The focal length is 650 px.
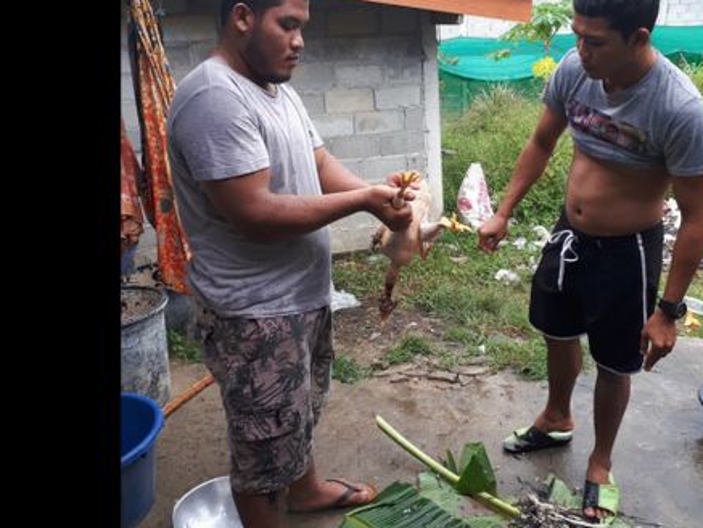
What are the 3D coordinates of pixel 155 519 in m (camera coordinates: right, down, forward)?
(-0.88, 1.15, 3.12)

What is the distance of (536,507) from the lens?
288 centimetres

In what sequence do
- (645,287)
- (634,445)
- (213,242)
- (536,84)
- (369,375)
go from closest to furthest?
(213,242) < (645,287) < (634,445) < (369,375) < (536,84)

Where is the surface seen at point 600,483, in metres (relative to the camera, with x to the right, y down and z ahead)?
(1.16, 1.02, 3.00)

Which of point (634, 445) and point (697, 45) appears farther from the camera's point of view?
point (697, 45)

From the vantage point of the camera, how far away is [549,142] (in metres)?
3.11

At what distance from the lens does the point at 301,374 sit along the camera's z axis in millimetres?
2256

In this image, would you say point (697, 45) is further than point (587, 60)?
Yes

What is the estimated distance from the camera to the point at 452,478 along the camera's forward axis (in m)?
3.13

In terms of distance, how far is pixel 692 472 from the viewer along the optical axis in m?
3.24

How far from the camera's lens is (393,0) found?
578 cm

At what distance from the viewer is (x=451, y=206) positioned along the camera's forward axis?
757 cm

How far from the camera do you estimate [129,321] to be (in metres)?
3.63

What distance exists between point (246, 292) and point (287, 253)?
0.19 metres

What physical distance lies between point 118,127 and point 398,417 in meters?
3.40

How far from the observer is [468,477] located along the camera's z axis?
299 centimetres

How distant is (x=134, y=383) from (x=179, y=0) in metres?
3.45

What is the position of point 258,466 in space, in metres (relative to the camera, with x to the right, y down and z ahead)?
(-0.30, 0.66, 2.23)

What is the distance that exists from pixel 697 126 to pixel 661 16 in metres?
17.1

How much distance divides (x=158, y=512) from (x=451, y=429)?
159 cm

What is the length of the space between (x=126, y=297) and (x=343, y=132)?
3.02 meters

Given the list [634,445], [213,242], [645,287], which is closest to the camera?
[213,242]
